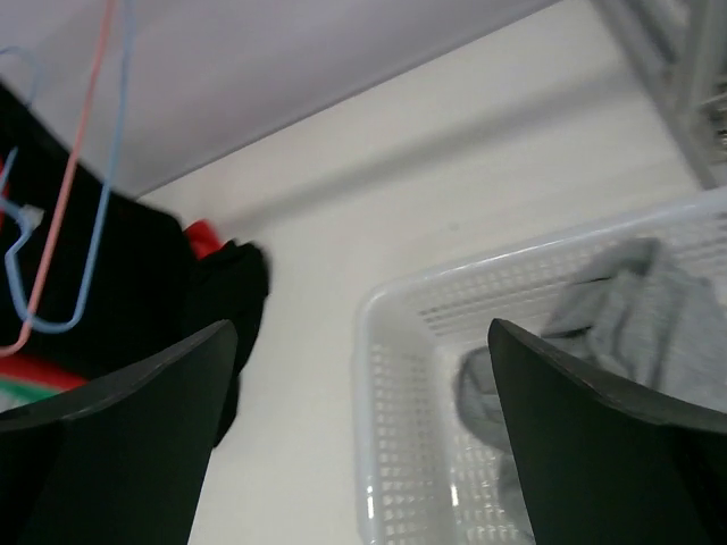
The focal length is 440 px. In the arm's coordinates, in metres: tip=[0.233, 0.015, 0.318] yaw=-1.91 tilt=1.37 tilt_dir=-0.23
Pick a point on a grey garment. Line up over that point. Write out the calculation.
Grey garment: pixel (644, 320)
Where the gripper would land: (525, 435)
Gap right in the image: about 0.102 m
Gap up in the image: about 0.050 m
Image right, in the arm's axes = (cos(yaw), sin(yaw)) = (cos(-1.91), sin(-1.91)) = (-0.333, -0.943)
Image up, in the arm's axes = (-sin(yaw), cos(yaw)) = (0.943, -0.333)
Move = gap right * image right + gap up * image up = 0.102 * (-0.333, -0.943) + 0.050 * (0.943, -0.333) = (0.013, -0.113) m
Goal = tip + move = (0.233, 0.015) + (0.013, -0.113) = (0.246, -0.098) m
Distance to move = sqrt(0.013^2 + (-0.113)^2) = 0.114 m
Lined up before moving (within 0.02 m)? 0.114 >= 0.02, so no
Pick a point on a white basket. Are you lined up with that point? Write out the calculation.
White basket: pixel (427, 476)
Where the gripper would land: (525, 435)
Gap right in the image: about -0.083 m
Gap up in the image: about -0.033 m
Image right, in the arm's axes = (cos(yaw), sin(yaw)) = (cos(-1.91), sin(-1.91)) = (-0.333, -0.943)
Image up, in the arm's axes = (-sin(yaw), cos(yaw)) = (0.943, -0.333)
Move = gap right * image right + gap up * image up = -0.083 * (-0.333, -0.943) + (-0.033) * (0.943, -0.333) = (-0.003, 0.089) m
Goal = tip + move = (0.233, 0.015) + (-0.003, 0.089) = (0.230, 0.104) m
Distance to move = sqrt((-0.003)^2 + 0.089^2) = 0.089 m
Lined up (within 0.02 m)? 0.089 >= 0.02, so no
